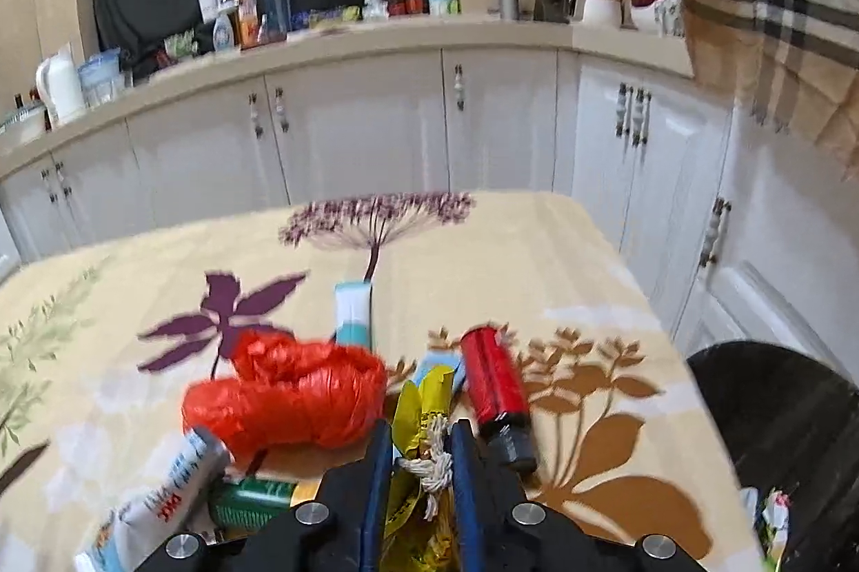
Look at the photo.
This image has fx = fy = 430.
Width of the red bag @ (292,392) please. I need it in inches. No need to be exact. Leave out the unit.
2
